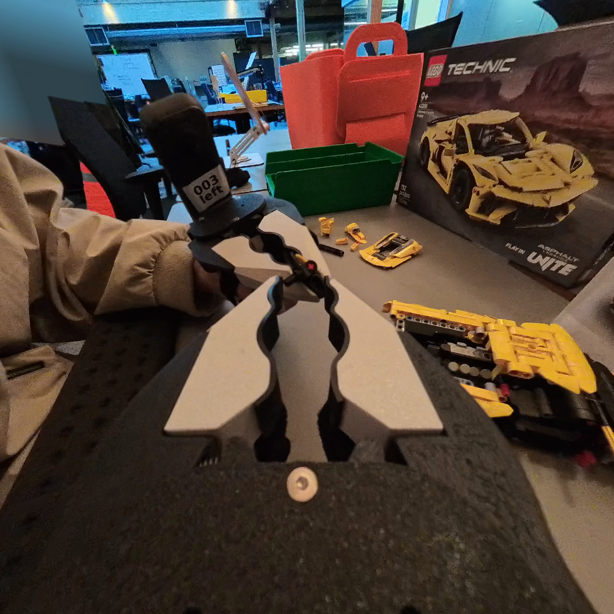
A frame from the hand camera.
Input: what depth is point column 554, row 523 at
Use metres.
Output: About 0.176 metres from the camera.
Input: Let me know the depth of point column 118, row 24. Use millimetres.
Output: 4471 millimetres.
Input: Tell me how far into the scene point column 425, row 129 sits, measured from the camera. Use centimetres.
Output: Estimated at 49.5 centimetres.
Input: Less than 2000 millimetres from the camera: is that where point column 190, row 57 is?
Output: no
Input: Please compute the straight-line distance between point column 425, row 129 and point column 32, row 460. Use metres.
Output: It's about 0.703 metres.
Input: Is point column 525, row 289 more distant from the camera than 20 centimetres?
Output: yes
